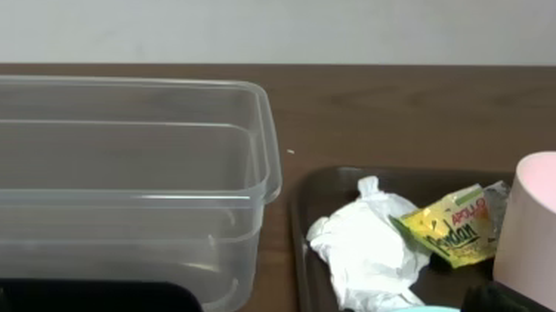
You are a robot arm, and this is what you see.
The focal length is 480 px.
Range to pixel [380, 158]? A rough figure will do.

About 45 cm.

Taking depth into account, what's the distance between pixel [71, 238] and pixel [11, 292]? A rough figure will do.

About 4 cm.

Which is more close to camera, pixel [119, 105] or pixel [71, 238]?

Pixel [71, 238].

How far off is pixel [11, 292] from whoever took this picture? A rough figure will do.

About 24 cm.

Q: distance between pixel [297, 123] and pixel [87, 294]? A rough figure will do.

About 30 cm.

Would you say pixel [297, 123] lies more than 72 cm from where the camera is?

No.

